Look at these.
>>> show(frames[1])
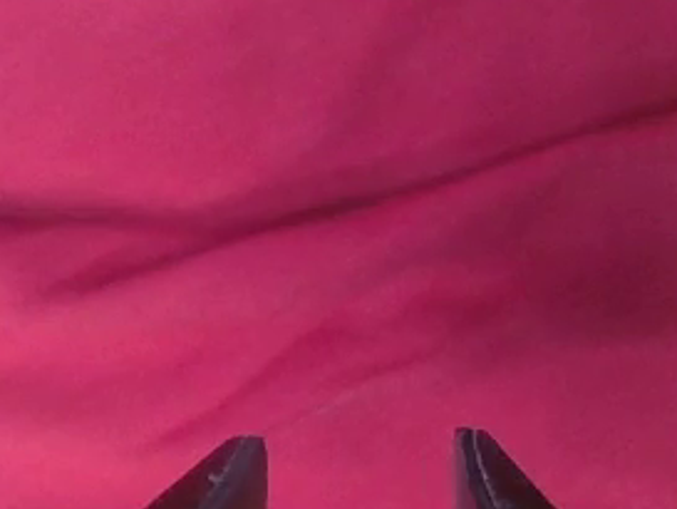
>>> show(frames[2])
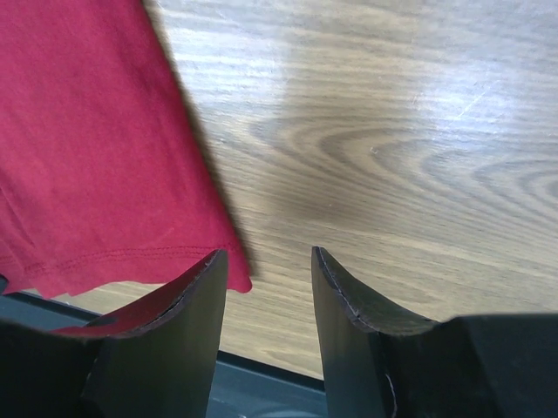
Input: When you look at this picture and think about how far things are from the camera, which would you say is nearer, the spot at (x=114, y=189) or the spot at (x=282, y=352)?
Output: The spot at (x=114, y=189).
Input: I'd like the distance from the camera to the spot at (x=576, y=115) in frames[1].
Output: 0.163 m.
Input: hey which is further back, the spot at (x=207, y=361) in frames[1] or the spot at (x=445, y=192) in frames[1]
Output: The spot at (x=207, y=361) in frames[1].
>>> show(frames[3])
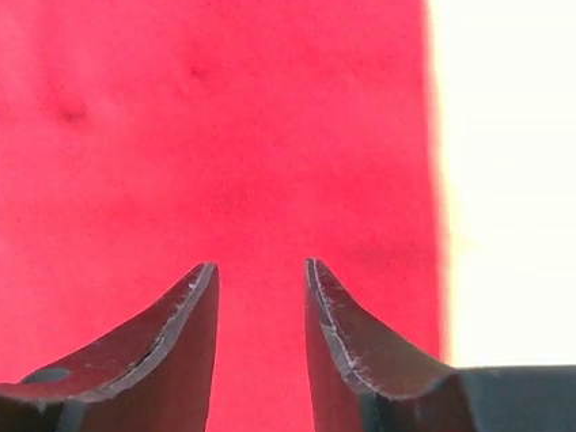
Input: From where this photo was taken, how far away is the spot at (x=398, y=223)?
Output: 0.198 m.
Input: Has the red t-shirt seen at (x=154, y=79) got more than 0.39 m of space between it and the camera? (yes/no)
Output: No.
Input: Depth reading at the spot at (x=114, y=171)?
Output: 0.221 m.
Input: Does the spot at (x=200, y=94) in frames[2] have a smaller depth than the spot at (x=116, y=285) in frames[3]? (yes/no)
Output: Yes.
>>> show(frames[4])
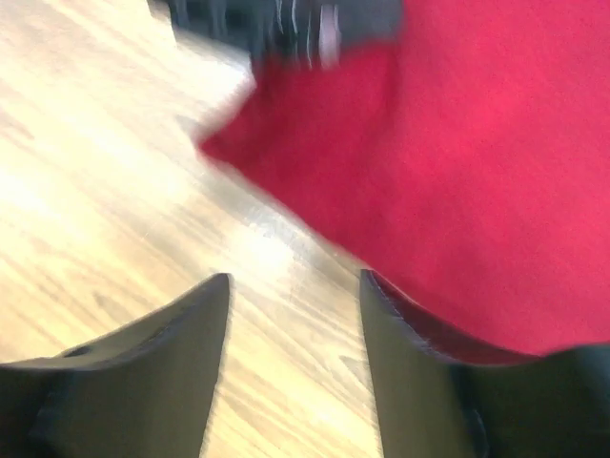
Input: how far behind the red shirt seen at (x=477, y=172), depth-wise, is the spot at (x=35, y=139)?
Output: 0.058 m.
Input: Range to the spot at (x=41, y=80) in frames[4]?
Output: 0.245 m.
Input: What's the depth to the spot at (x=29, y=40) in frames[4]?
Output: 0.243 m.
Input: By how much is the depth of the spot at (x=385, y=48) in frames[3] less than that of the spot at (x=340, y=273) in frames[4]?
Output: 0.039 m.
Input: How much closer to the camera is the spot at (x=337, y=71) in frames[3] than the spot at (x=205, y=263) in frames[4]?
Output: 0.052 m.
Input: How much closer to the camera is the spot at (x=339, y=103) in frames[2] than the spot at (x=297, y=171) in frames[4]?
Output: 0.090 m.
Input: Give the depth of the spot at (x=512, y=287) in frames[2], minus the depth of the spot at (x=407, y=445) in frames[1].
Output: -0.055 m.
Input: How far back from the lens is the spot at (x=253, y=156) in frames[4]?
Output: 0.221 m.
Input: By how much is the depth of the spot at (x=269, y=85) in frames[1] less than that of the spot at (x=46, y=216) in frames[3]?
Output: 0.045 m.
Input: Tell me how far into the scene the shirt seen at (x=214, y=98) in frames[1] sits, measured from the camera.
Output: 0.188 m.
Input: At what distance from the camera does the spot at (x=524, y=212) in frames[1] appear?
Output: 0.175 m.
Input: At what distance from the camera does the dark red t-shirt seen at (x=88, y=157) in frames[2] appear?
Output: 0.166 m.
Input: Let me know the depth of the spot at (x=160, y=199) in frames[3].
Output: 0.219 m.
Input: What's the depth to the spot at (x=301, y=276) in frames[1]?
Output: 0.202 m.
